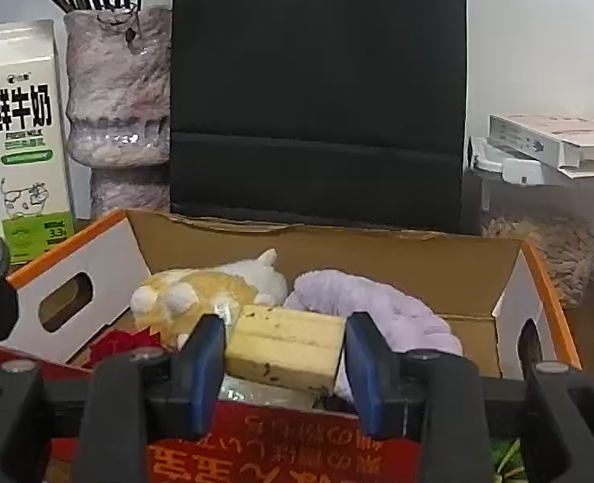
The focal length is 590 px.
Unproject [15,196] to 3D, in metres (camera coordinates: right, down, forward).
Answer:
(-0.272, -0.039, 0.527)

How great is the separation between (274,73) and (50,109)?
0.22 m

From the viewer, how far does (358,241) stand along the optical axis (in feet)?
1.47

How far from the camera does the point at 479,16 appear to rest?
1.658 ft

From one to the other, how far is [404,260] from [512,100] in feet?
0.68

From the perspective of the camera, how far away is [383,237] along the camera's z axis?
0.44m

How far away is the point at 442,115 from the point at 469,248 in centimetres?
10.2

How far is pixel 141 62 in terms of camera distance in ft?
1.64

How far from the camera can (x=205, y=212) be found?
527 millimetres

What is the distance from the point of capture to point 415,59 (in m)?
0.43

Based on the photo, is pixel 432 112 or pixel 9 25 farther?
pixel 9 25

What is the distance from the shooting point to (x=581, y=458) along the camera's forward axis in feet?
0.21

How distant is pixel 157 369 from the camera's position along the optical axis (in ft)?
0.34

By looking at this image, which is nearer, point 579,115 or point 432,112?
point 432,112

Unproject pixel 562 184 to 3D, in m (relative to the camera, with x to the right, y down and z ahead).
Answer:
(0.200, -0.040, 0.413)

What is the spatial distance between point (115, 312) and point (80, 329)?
1.85 inches

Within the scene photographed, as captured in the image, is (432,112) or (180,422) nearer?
(180,422)

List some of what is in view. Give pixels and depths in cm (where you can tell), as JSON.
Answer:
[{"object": "pale yellow sponge-like block", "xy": [280, 327], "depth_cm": 14.6}, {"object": "purple fuzzy headband", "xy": [364, 300]}, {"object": "box", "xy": [511, 312], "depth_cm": 40.3}, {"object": "milk carton", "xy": [25, 132], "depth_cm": 51.1}, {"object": "yellow plush toy", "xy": [197, 288], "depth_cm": 34.1}, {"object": "black paper bag", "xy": [320, 60], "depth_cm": 45.5}]
